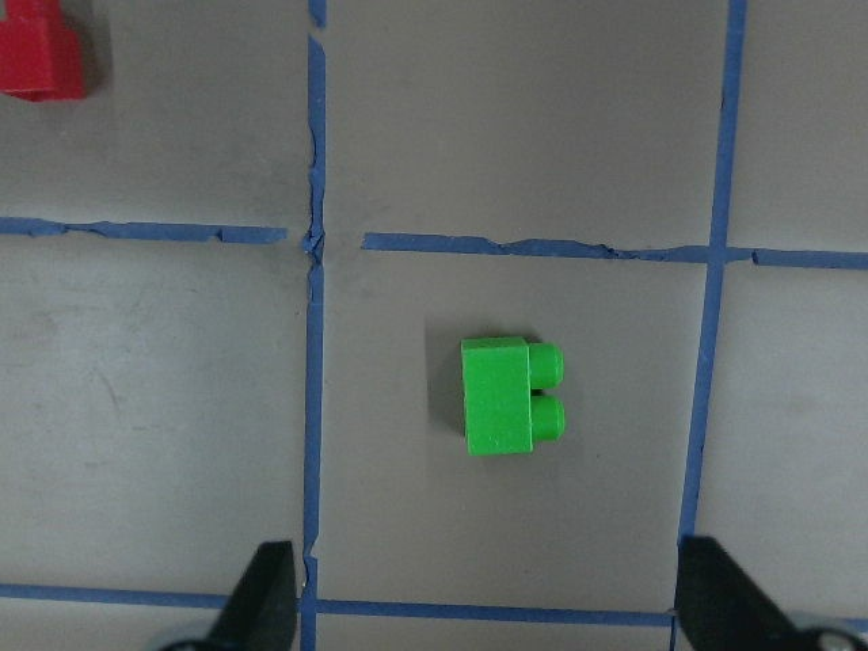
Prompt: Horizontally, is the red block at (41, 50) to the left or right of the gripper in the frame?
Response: left

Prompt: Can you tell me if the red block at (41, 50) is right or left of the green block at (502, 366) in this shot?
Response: left

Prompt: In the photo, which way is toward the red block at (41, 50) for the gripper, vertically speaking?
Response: up

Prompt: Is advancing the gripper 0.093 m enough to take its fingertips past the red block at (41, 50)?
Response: No

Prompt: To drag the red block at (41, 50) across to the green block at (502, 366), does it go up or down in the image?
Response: down

